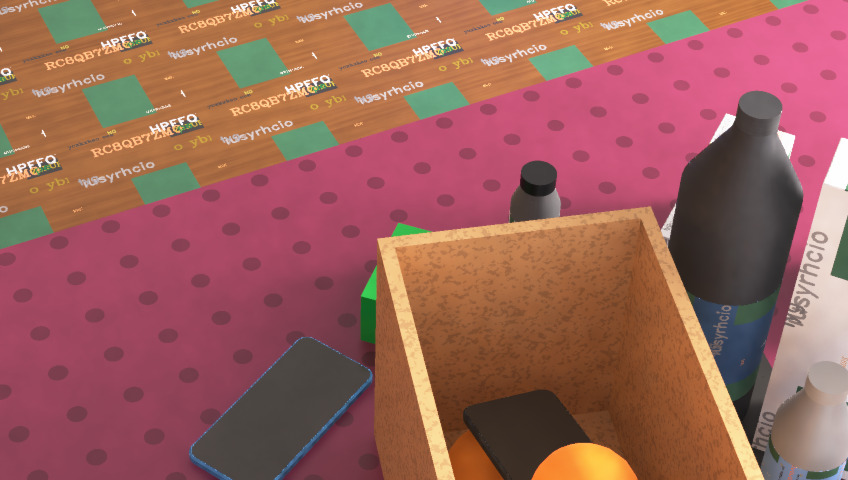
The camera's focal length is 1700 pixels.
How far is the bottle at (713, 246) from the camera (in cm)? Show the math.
Physical span: about 8.6 cm
Edges: (670, 235), (785, 265)
Span in pixels = sqrt((785 - 670)^2 + (265 - 235)^2) = 119 px
Distance from the camera = focal length * physical span / span in pixels = 1700 * 8.6 / 119 = 122.9 cm
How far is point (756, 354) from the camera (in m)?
1.305
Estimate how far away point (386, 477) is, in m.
1.301
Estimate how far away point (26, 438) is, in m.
1.335
